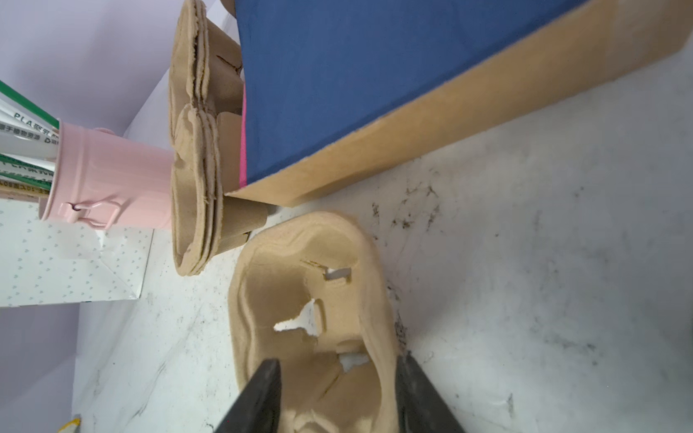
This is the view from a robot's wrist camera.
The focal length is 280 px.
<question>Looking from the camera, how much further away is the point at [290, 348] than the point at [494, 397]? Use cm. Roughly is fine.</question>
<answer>4cm</answer>
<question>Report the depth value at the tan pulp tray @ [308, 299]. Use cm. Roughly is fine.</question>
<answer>18cm</answer>
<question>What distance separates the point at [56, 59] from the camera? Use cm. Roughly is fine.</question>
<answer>39cm</answer>
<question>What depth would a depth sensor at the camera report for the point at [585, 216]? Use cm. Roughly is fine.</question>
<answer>11cm</answer>
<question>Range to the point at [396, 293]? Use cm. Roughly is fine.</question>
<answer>16cm</answer>
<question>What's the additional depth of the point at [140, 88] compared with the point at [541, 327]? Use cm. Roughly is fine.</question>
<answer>35cm</answer>
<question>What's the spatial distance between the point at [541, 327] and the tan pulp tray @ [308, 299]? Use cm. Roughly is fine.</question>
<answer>12cm</answer>
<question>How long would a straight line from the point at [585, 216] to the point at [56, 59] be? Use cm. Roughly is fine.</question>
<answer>64cm</answer>
